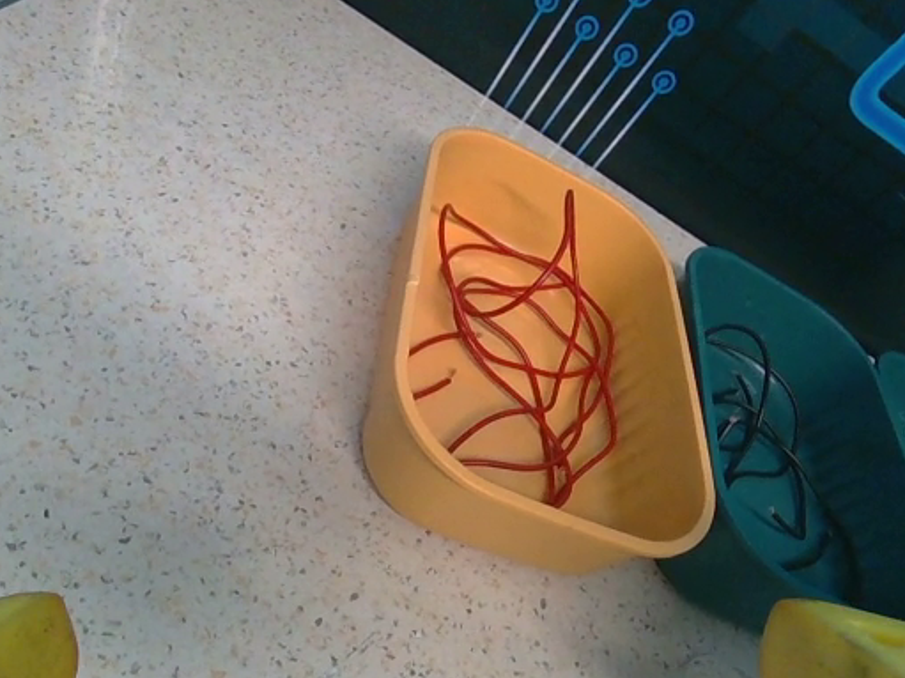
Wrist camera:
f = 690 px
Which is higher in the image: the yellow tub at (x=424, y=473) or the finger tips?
the yellow tub at (x=424, y=473)
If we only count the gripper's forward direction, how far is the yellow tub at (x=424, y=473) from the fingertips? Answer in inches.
6.2
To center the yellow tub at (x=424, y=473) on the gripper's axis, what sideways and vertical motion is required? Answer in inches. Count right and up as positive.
0.1, -3.2
